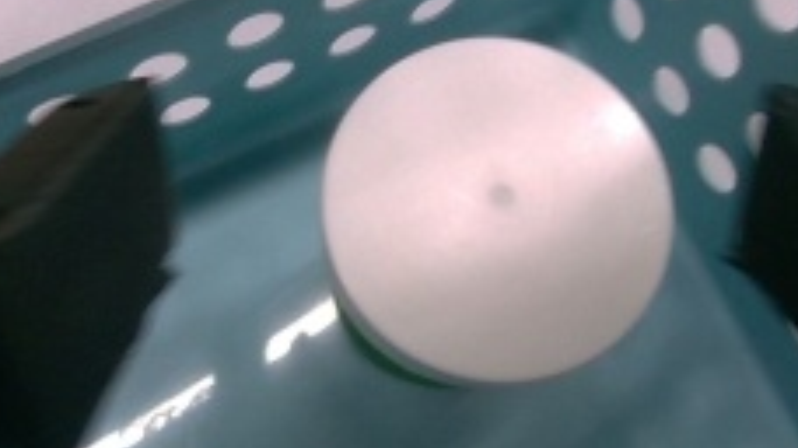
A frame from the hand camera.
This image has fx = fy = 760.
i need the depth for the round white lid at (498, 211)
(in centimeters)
8.7 cm.
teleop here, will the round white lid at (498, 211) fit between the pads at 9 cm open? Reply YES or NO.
YES.
